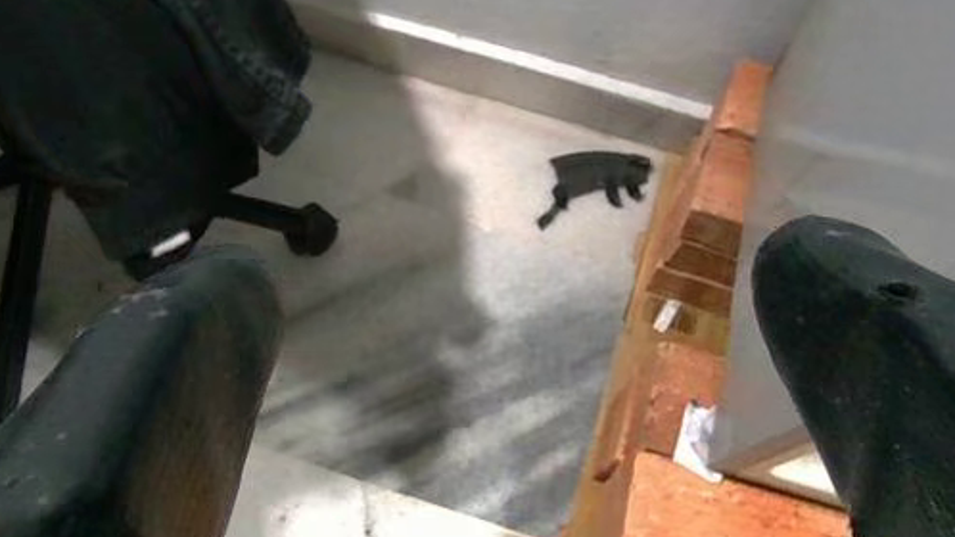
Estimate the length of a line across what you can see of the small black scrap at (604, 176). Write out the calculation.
Physical size ≈ 12.1 cm
Edge pixels: (553, 192), (651, 162)
Size in the image = √((651 − 553)² + (192 − 162)²) = 102 px
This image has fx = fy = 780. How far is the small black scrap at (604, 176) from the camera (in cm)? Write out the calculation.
Depth = focal length × physical size / size in the image = 780 × 12.1 / 102 = 92.5 cm
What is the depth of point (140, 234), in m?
0.424
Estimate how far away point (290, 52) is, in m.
0.540
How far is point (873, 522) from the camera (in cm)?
7.7
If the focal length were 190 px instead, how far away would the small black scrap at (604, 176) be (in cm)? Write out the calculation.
Depth = focal length × physical size / size in the image = 190 × 12.1 / 102 = 22.5 cm
